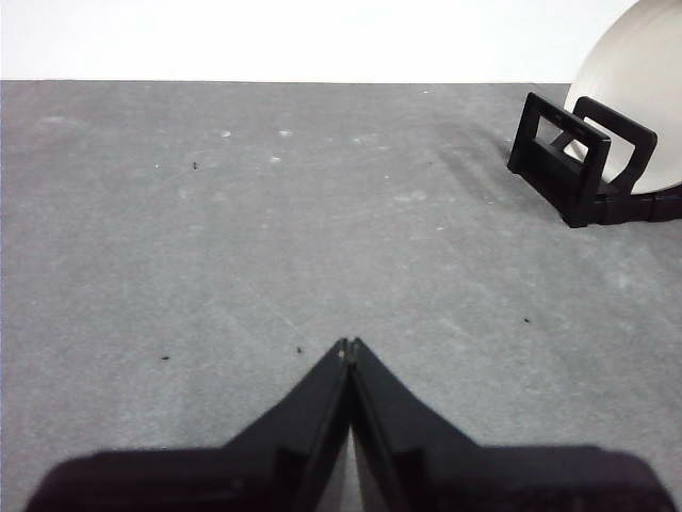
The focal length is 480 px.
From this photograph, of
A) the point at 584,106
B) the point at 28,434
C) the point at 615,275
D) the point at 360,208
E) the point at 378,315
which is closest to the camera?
the point at 28,434

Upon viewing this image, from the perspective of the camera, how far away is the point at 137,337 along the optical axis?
281mm

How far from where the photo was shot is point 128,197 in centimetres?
40.9

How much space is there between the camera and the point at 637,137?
407 mm

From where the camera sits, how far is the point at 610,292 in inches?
13.59

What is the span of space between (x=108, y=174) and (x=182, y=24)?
31.5 centimetres

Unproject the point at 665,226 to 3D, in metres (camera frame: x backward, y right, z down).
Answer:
(-0.431, 0.280, -0.027)

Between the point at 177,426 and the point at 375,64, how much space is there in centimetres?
63.7

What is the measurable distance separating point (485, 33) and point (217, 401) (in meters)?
0.70

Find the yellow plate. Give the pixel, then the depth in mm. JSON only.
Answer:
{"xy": [639, 97], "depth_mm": 465}

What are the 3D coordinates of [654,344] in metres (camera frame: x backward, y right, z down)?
(-0.305, 0.192, 0.055)

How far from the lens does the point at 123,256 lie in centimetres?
34.2

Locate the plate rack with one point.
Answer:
(577, 160)

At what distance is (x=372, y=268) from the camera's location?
35.1 centimetres

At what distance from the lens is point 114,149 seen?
483mm

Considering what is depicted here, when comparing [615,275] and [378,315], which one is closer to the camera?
[378,315]

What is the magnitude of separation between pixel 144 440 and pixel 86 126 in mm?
420

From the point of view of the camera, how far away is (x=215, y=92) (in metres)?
0.65

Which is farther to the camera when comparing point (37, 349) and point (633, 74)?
point (633, 74)
